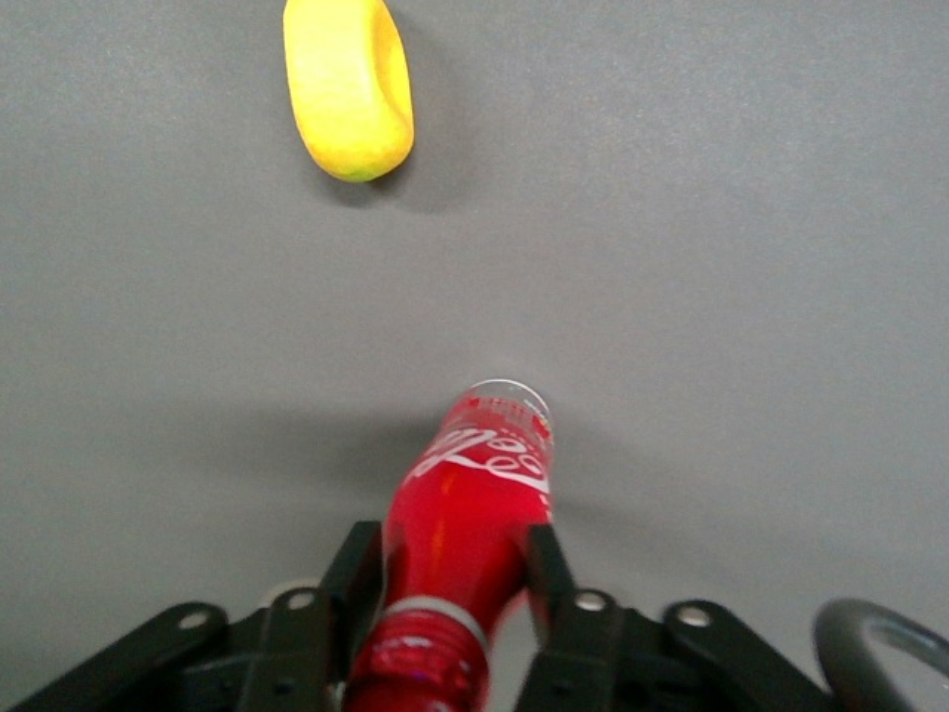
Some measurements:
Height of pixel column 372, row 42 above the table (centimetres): 5.0
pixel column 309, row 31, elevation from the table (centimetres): 5.6
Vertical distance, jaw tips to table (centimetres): 13.0
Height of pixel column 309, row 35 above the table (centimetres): 5.6
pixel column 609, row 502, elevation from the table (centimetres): 0.0
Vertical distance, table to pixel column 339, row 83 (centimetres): 5.4
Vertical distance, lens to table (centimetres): 27.2
